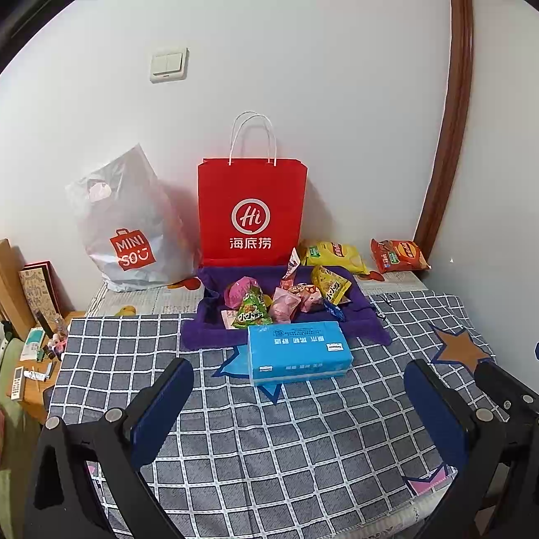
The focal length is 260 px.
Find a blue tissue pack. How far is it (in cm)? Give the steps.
Location: (299, 353)
Edge pixels: (248, 355), (349, 349)
Span in pixels = √((349 - 248)² + (355 - 349)²) = 101 px
Physical span ≈ 15.5 cm
Distance = focal length × physical span / span in pixels = 260 × 15.5 / 101 = 39.9 cm
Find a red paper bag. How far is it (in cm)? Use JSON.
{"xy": [251, 211], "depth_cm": 52.6}
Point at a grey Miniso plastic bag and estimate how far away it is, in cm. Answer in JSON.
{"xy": [130, 232], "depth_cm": 42.8}
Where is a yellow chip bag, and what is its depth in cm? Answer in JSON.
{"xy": [333, 255], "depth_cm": 67.1}
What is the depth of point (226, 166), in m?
0.45
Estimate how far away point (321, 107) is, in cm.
51.2
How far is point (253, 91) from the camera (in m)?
0.45
